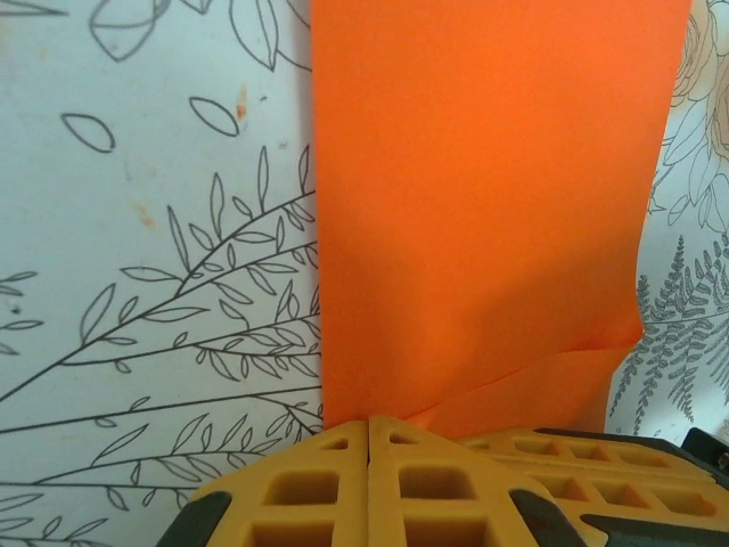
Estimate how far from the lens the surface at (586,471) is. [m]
0.096 meters.
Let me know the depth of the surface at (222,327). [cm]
7.2 centimeters or so.
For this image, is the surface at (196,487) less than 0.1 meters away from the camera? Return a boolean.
True
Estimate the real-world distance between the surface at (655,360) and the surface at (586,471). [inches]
Estimated: 3.0 inches.
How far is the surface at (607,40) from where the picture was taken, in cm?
Somewhere near 9.4 centimeters.
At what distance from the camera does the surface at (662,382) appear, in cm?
Maybe 15.9 centimeters.
